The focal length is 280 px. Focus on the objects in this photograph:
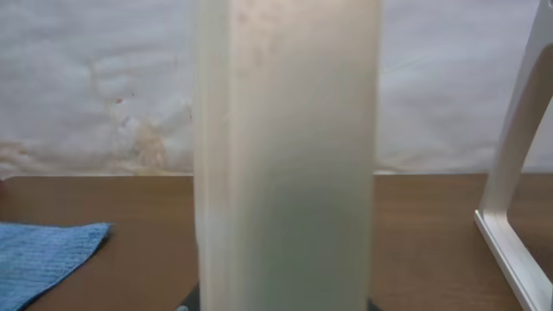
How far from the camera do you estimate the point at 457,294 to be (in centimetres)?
24.9

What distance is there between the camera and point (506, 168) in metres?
0.273

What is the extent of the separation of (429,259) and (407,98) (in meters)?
0.242

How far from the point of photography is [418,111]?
430mm

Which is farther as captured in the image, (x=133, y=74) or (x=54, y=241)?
(x=133, y=74)

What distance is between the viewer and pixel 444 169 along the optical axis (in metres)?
0.452

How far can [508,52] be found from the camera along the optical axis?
14.97 inches

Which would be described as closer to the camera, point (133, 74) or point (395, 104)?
point (395, 104)

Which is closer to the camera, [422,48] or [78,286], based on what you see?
[78,286]

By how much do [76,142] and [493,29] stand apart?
2.553 ft

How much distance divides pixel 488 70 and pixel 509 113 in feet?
0.609

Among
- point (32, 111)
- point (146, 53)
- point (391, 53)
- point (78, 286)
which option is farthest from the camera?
point (32, 111)

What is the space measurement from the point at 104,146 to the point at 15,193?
0.665 feet

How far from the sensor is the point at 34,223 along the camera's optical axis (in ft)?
1.493

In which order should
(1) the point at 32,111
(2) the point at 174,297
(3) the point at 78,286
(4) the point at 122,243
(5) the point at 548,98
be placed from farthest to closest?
(1) the point at 32,111 → (4) the point at 122,243 → (3) the point at 78,286 → (2) the point at 174,297 → (5) the point at 548,98

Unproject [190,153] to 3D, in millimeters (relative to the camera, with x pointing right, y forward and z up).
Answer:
(-164, 547, 9)

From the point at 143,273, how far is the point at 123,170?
1.154 feet

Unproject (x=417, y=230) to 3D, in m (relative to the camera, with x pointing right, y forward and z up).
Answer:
(0.168, 0.333, -0.086)

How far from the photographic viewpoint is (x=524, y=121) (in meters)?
0.241

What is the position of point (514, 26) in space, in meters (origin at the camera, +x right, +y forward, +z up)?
(0.315, 0.370, 0.173)

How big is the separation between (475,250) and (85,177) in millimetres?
717

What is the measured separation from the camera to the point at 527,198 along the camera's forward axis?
1.177 ft

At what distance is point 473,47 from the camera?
387 millimetres
